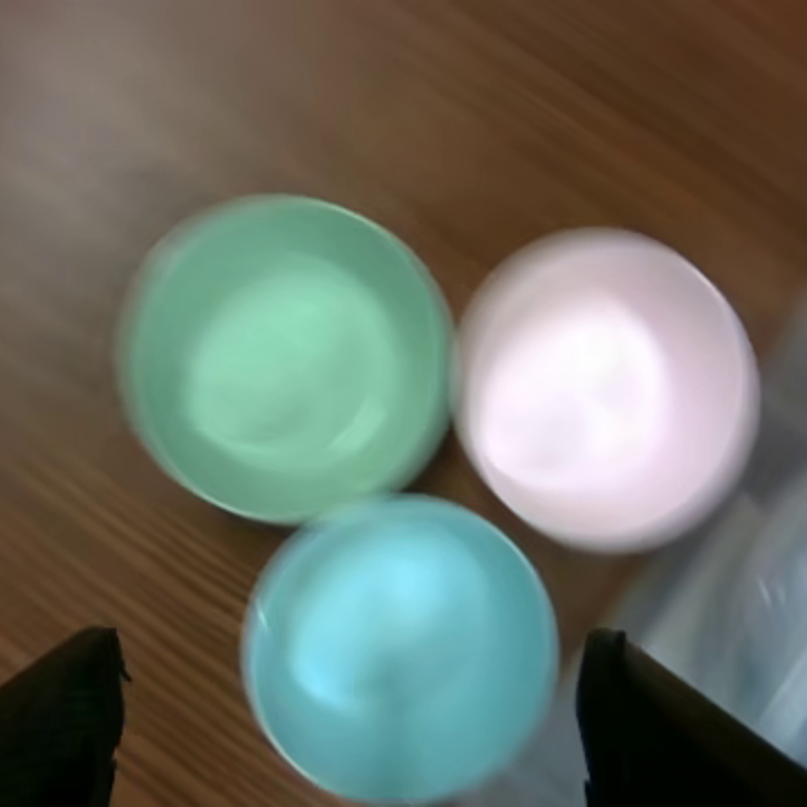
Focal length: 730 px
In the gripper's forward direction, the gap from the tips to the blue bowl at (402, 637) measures 0.173 metres.
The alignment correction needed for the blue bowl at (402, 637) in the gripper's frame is 0.021 metres right and 0.161 metres down.
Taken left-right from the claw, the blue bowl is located 0.021 metres right.
